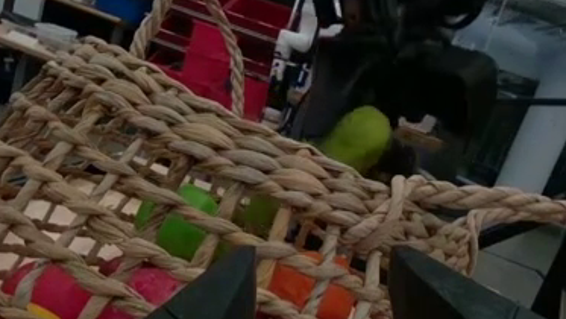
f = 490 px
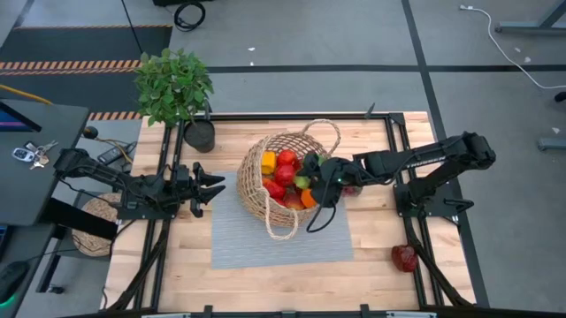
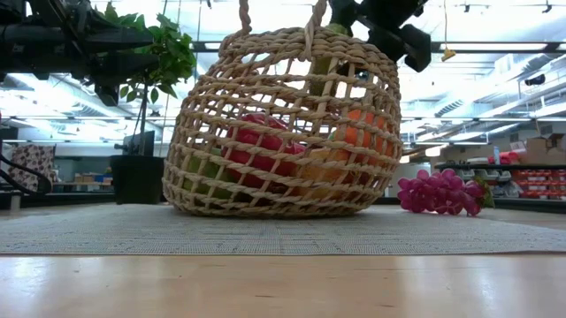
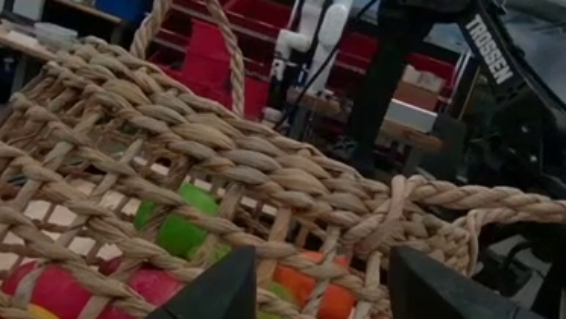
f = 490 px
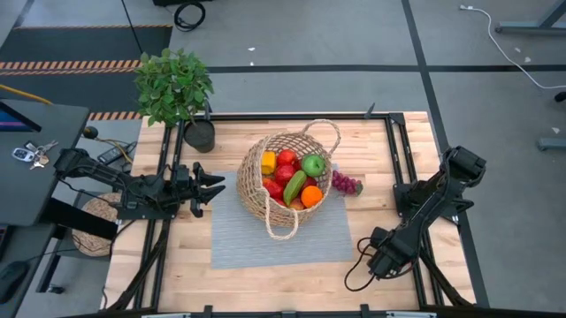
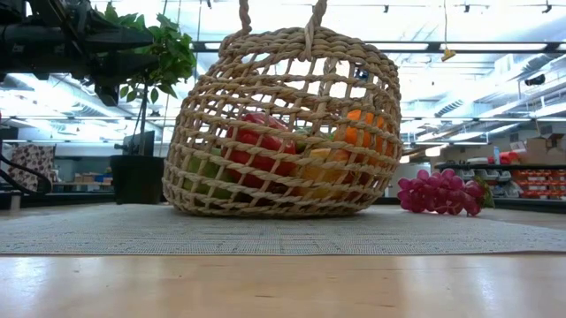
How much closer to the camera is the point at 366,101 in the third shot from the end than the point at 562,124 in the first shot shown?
3.579 meters.
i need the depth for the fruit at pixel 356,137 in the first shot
0.325 meters.
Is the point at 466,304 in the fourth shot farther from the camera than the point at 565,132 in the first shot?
No.
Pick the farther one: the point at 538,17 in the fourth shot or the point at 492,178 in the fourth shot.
The point at 538,17 in the fourth shot.
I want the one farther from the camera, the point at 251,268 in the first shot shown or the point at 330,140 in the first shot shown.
The point at 330,140 in the first shot shown.
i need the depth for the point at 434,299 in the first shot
0.080 meters.
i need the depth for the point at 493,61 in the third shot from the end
0.587 meters.
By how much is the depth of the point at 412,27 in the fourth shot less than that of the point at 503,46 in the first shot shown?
3.619 meters.
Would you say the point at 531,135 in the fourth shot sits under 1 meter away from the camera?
Yes.
